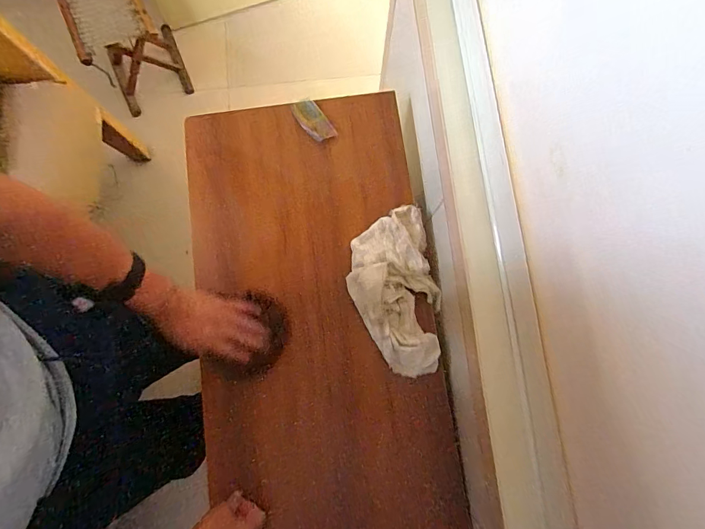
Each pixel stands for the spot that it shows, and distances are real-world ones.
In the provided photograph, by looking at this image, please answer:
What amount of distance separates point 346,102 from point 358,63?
37.04 inches

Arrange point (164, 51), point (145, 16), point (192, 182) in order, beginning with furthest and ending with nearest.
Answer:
1. point (164, 51)
2. point (145, 16)
3. point (192, 182)

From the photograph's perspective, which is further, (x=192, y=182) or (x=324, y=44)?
(x=324, y=44)

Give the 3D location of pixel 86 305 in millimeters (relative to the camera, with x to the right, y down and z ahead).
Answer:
(-349, 53, 504)

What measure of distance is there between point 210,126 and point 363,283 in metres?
0.40

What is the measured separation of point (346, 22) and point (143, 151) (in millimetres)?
928

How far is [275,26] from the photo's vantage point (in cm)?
153.6

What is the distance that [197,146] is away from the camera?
2.227 feet

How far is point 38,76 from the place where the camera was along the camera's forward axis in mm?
924

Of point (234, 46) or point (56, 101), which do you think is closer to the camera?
point (56, 101)

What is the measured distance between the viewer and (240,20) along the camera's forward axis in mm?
1517

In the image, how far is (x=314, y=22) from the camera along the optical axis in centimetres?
154.7

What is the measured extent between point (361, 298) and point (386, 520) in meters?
0.45

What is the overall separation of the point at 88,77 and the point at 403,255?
1.30 m

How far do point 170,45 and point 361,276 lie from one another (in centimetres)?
139.8

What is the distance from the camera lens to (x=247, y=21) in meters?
1.53

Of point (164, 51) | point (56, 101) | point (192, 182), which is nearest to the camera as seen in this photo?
point (192, 182)

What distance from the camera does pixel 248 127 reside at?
69.8cm

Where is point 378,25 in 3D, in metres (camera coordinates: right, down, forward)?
(0.103, -0.932, 1.494)

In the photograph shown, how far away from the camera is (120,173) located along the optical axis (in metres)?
1.39

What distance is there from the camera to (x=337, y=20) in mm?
1541

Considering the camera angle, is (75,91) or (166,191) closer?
(75,91)

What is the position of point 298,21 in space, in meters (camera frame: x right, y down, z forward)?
(-0.219, -0.978, 1.545)
